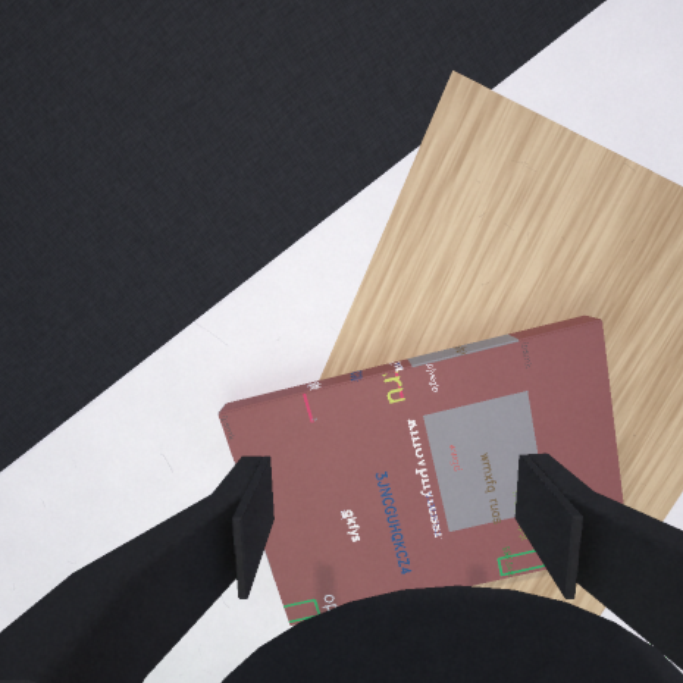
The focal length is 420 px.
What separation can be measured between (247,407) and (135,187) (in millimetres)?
1095

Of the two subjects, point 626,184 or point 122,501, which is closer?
point 626,184

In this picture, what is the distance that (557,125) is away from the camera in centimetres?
21.4

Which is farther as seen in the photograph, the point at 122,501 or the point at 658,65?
the point at 122,501

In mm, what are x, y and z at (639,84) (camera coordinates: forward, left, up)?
(210, -150, 129)

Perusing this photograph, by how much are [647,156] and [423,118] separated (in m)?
0.976

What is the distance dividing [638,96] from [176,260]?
1110mm

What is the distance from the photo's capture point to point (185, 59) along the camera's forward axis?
105.1cm

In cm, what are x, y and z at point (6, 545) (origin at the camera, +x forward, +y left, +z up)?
(26.4, 21.1, -12.9)

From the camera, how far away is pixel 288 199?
1112 mm

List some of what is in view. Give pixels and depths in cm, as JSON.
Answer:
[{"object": "book", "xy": [425, 463], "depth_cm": 23.3}]

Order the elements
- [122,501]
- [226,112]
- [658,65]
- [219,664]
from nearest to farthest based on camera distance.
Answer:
[658,65], [122,501], [219,664], [226,112]

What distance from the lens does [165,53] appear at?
1049mm

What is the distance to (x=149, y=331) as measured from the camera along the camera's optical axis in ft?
3.881

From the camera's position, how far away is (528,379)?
0.734 ft

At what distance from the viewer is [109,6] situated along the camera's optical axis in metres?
1.031

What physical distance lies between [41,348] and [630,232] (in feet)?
4.580

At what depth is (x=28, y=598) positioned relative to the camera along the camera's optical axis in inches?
10.68
